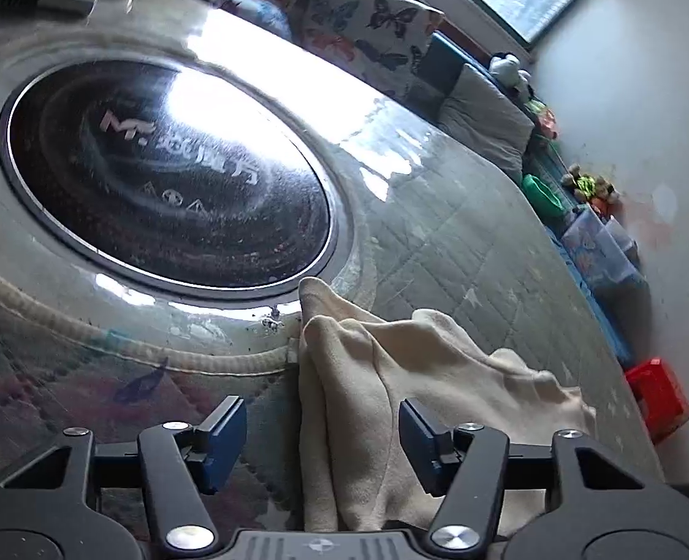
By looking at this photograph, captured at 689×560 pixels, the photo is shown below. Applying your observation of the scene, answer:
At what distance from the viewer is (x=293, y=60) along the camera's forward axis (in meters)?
0.498

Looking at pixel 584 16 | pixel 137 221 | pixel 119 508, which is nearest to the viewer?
pixel 119 508

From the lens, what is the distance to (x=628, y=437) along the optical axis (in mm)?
430

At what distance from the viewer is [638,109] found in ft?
6.760

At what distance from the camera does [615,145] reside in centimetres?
217.1

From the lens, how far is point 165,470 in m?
0.076

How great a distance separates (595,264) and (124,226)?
7.008 feet

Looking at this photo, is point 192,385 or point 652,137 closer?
point 192,385

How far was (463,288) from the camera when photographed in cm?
36.6

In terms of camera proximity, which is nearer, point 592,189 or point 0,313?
point 0,313

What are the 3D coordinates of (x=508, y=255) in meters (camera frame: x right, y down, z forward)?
(0.189, -0.029, 0.502)

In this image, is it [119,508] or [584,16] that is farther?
[584,16]

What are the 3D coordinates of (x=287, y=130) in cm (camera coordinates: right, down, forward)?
(-4.7, -12.5, 36.5)

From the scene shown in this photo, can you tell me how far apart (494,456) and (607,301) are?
2230mm

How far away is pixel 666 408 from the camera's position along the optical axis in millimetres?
1389

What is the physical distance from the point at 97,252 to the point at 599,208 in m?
2.432

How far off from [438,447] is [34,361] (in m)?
0.137

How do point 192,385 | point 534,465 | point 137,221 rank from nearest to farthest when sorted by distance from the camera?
point 534,465 < point 192,385 < point 137,221

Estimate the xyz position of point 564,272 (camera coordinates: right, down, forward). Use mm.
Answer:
(337, -15, 640)

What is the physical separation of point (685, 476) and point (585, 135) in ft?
6.351

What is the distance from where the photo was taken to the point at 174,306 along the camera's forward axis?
19.1cm

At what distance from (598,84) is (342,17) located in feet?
5.580

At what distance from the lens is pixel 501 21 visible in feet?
8.590
